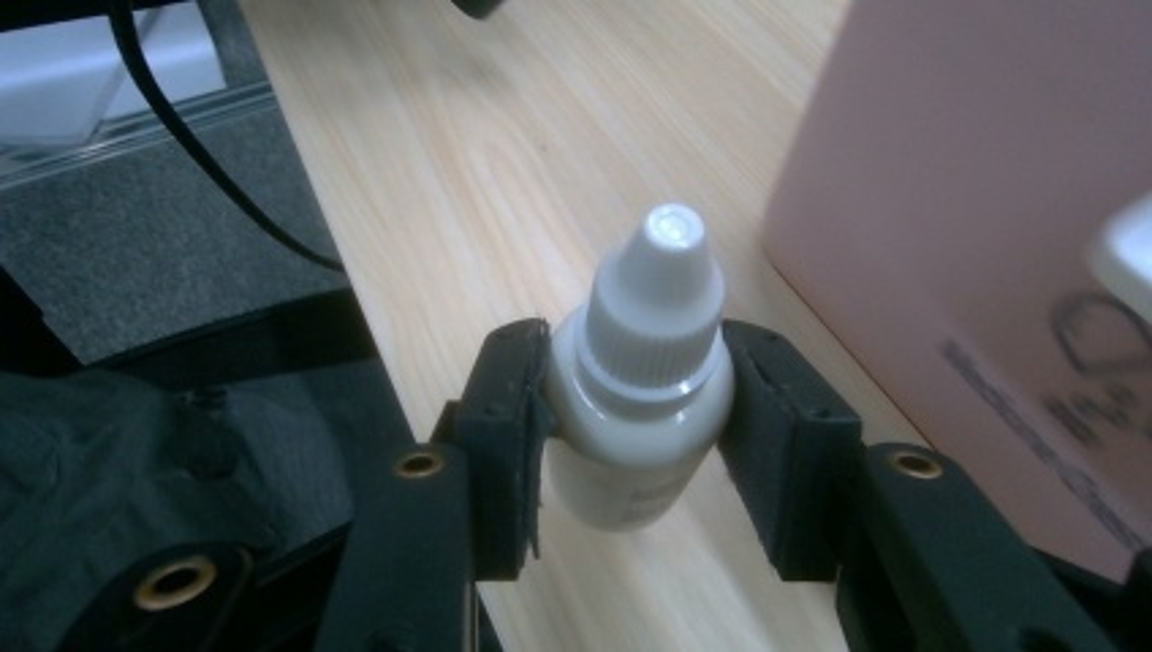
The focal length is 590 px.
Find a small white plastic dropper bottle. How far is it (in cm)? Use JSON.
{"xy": [637, 387], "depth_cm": 8.0}
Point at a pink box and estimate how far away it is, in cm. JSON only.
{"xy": [971, 158], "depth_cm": 12.4}
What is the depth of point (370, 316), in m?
0.188
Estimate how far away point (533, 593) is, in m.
0.150
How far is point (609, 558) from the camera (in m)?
0.155
